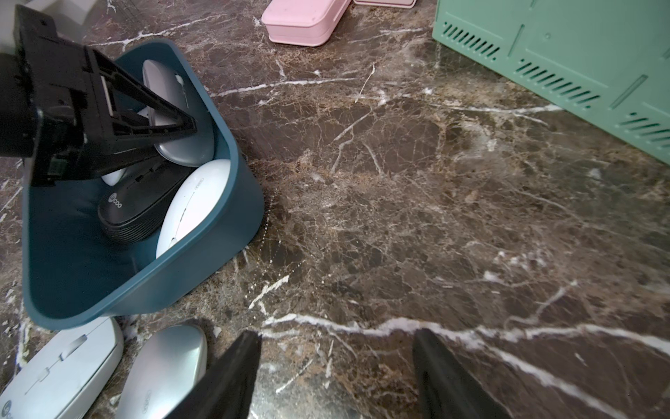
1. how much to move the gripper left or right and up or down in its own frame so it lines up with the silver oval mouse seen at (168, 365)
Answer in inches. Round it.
left by 4 inches, then down by 3 inches
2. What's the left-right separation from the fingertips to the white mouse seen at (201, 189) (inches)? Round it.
left by 4 inches
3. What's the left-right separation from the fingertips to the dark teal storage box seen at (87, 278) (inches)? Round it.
left by 7 inches
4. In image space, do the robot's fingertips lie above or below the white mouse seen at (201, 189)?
below
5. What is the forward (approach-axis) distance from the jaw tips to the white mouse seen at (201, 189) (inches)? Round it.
5 inches
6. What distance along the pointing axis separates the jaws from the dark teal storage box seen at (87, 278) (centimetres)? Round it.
7 centimetres
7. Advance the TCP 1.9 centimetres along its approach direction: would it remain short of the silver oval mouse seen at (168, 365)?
yes
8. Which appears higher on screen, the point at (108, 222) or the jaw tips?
the point at (108, 222)
